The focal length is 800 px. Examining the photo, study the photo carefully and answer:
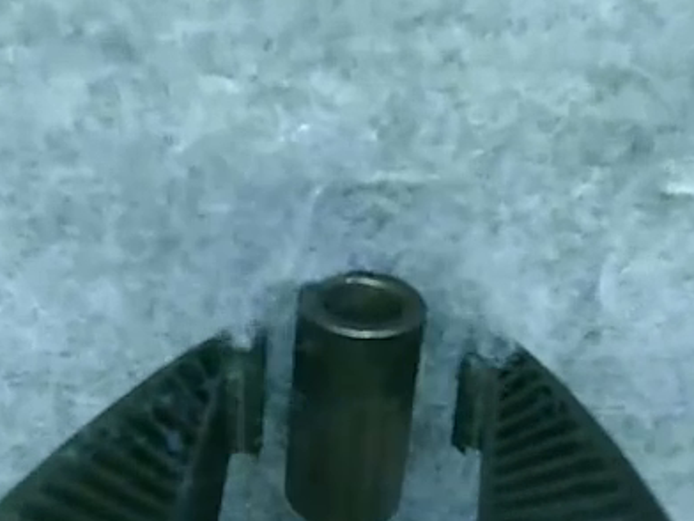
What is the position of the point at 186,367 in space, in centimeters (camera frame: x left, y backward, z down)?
(2.3, -11.4, 1.5)

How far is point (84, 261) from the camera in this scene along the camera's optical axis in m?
0.118

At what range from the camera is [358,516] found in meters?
0.122

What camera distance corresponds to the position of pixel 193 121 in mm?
108

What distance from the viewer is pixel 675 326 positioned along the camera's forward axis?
122 mm

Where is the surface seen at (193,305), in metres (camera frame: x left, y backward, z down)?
(0.023, -0.122, 0.007)

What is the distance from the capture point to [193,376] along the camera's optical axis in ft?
0.367

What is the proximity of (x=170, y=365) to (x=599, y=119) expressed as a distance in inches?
2.67

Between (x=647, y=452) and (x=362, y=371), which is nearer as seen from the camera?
(x=362, y=371)

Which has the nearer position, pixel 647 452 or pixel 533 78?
pixel 533 78

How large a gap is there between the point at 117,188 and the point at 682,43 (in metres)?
0.079

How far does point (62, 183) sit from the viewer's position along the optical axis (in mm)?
113

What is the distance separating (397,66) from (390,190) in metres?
0.018

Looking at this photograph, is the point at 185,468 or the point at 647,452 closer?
the point at 185,468

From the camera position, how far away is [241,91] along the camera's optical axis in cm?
10.6

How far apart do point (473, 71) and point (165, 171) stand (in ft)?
0.147

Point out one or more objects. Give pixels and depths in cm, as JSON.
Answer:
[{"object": "sleeve", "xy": [351, 376], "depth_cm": 11.0}]

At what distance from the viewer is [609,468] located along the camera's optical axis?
0.098m
